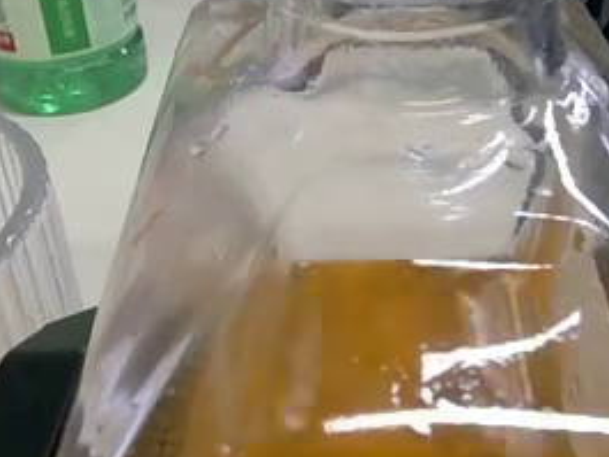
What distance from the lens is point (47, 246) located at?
124mm

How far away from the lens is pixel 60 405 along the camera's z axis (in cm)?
7.8

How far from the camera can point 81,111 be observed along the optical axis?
346 mm

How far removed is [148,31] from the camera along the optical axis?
1.329 feet

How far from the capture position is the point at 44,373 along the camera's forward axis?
0.287 feet

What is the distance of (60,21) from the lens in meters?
0.328

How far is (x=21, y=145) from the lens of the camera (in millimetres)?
136
